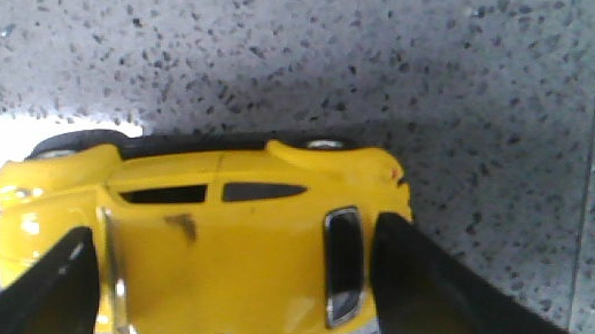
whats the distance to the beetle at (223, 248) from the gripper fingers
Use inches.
0.2 inches.
